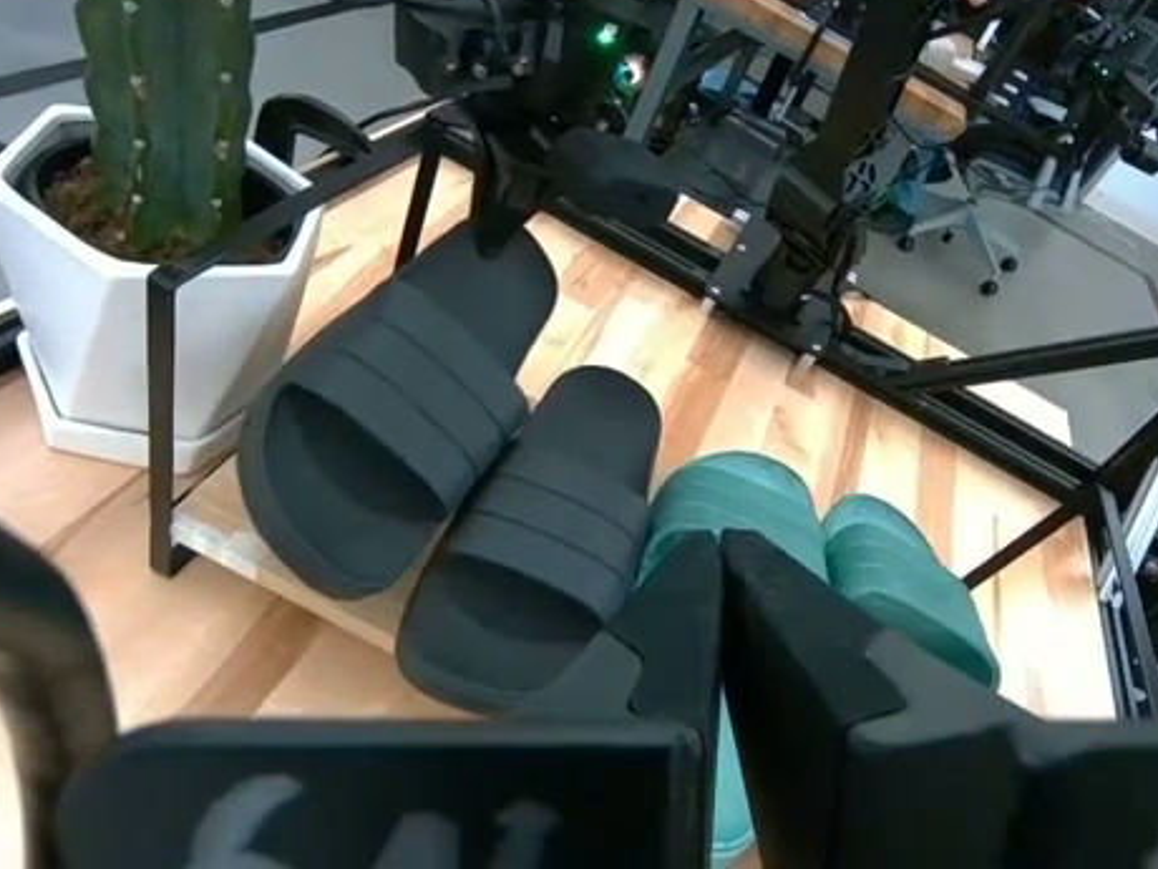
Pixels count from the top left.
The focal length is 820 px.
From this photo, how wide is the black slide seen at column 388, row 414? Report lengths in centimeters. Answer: 9.2
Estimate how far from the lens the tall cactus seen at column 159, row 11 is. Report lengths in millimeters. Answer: 320
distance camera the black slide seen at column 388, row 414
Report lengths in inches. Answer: 13.6
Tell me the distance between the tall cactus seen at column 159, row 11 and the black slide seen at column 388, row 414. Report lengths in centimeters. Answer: 18.2
